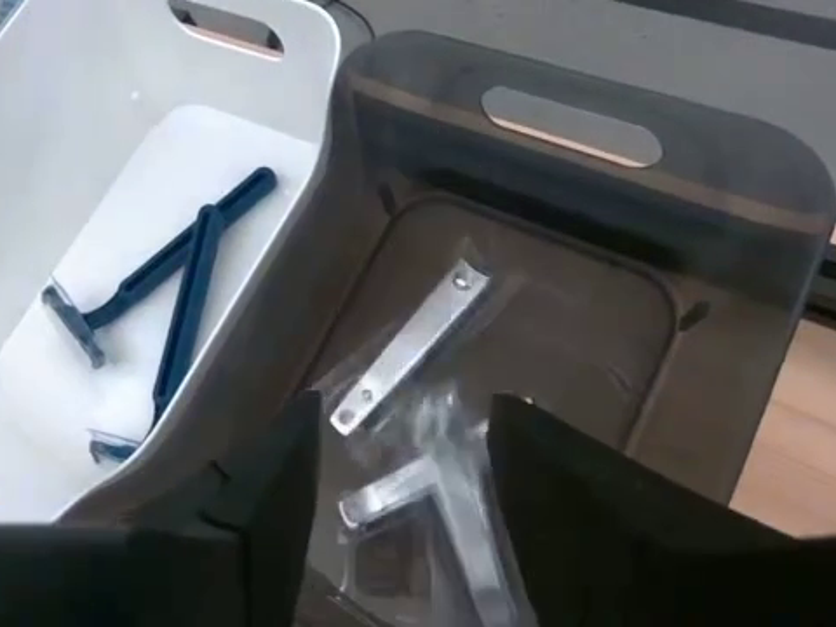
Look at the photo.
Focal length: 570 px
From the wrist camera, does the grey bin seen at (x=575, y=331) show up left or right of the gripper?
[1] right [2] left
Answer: 1
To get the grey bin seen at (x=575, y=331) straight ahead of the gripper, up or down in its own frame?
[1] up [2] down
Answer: 2
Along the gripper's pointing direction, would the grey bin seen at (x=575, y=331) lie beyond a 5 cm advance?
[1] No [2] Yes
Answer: 2
